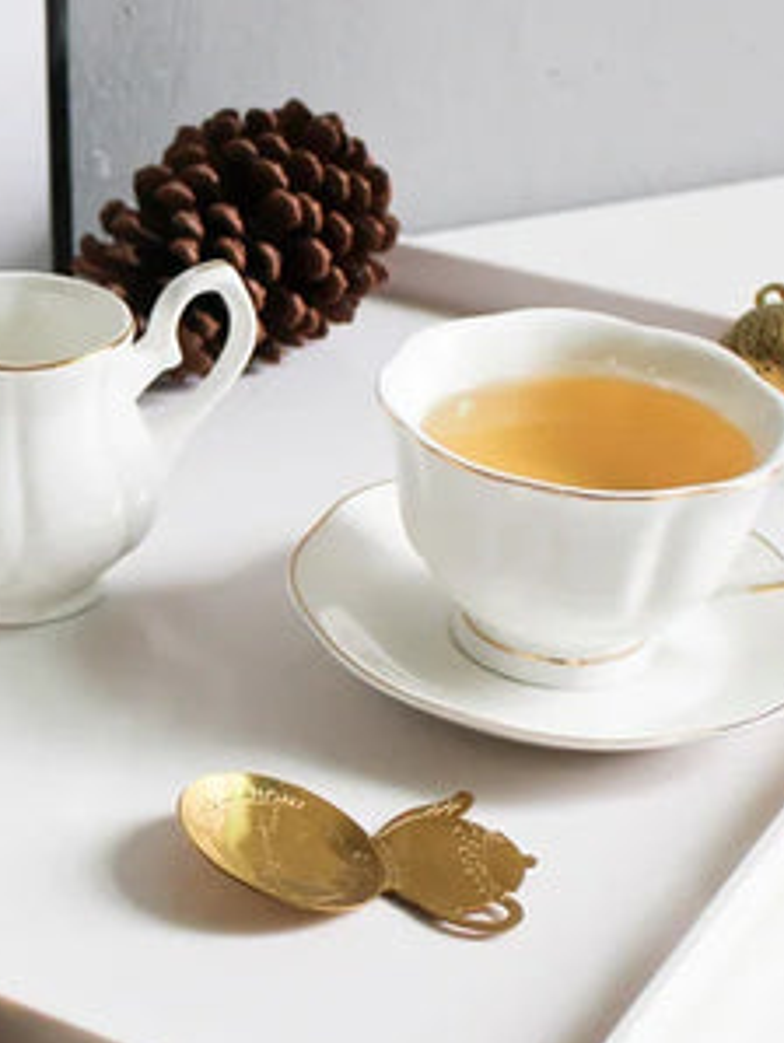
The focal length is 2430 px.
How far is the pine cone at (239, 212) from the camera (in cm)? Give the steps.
Opposite edges: (140, 327), (349, 130)
Actual size parallel to the image plane: about 11.9 cm
Size in pixels = sqrt((349 - 140)^2 + (327 - 130)^2) = 287 px
Depth = focal length * actual size / size in pixels = 2430 * 11.9 / 287 = 100.8 cm
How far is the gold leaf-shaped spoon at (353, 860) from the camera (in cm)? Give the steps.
Opposite edges: (179, 820), (535, 867)
Actual size parallel to the image plane: about 10.4 cm
Size in pixels = sqrt((535 - 179)^2 + (867 - 820)^2) = 359 px
Depth = focal length * actual size / size in pixels = 2430 * 10.4 / 359 = 70.4 cm
